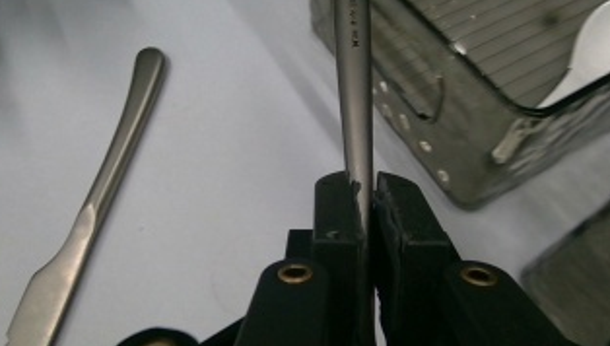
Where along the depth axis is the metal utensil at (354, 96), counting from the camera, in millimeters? It's about 105 mm away.
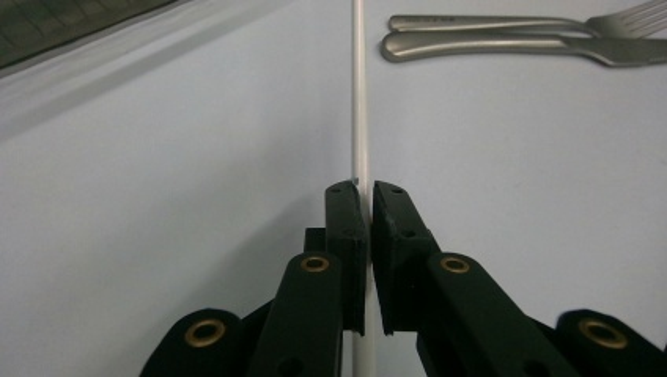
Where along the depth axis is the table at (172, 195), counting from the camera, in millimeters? It's about 137 mm away.
